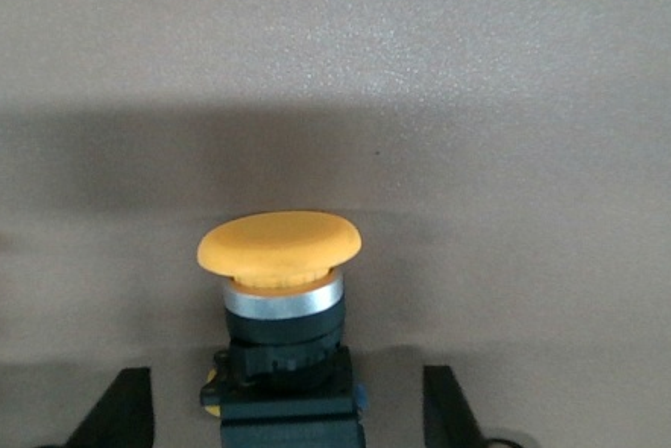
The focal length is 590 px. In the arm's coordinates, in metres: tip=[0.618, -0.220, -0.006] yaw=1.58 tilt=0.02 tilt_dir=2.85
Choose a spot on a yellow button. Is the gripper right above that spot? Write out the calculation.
Yellow button: pixel (272, 251)
Going straight down, the gripper lands at: (286, 387)
Gap right in the image ~ -0.002 m
Gap up in the image ~ 0.043 m
Image right, in the arm's axes = (cos(yaw), sin(yaw)) = (cos(1.58), sin(1.58)) = (-0.009, 1.000)
Image up, in the arm's axes = (-sin(yaw), cos(yaw)) = (-1.000, -0.009)
Move = gap right * image right + gap up * image up = -0.002 * (-0.009, 1.000) + 0.043 * (-1.000, -0.009) = (-0.043, -0.002) m
Target = tip + move = (0.618, -0.220) + (-0.043, -0.002) = (0.575, -0.222) m
Length of the move = sqrt((-0.043)**2 + (-0.002)**2) = 0.043 m
Lined up (within 0.02 m)? 0.043 >= 0.02, so no
